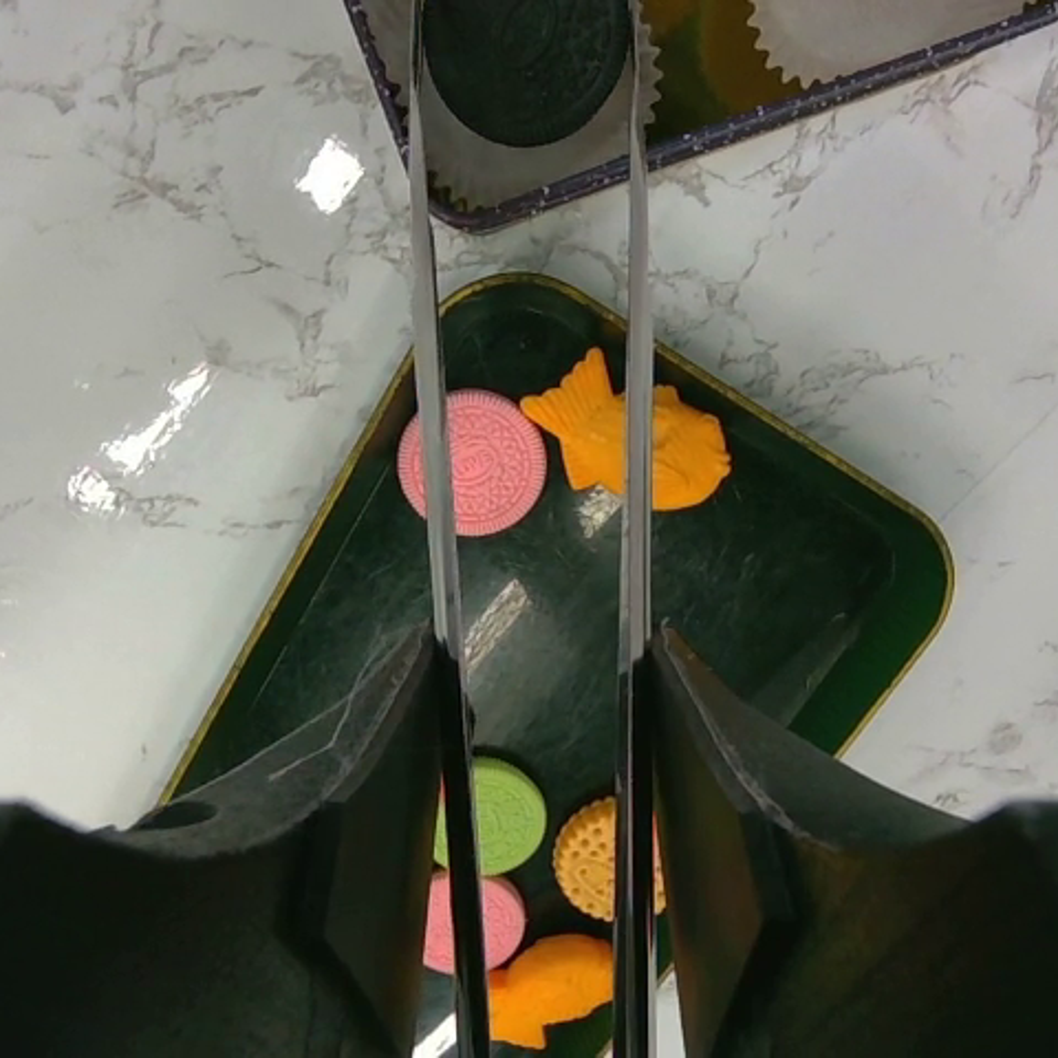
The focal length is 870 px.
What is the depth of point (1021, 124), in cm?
24.9
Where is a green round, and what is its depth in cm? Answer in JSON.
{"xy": [508, 803], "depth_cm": 29.2}
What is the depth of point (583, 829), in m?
0.294
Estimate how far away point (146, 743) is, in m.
0.293
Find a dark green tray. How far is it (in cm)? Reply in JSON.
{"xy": [803, 571], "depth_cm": 28.4}
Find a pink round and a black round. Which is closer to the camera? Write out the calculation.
Pink round: pixel (499, 450), depth ~ 25.8 cm
Black round: pixel (523, 67), depth ~ 19.0 cm
Depths: 19.0 < 25.8
Answer: black round
